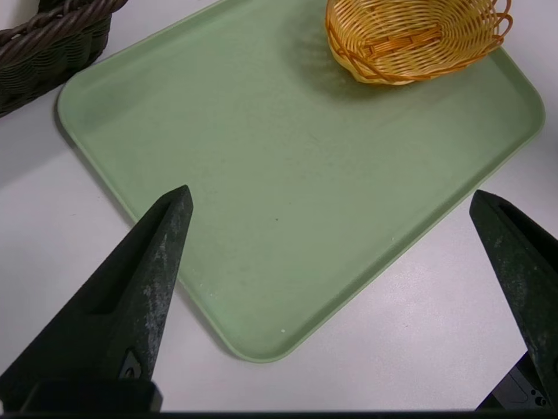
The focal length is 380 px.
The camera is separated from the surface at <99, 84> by 31 cm.
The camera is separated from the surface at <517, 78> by 37 cm.
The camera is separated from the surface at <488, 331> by 32 cm.
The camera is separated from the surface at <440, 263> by 32 cm.
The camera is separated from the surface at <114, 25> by 33 cm.
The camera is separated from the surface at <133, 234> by 10 cm.
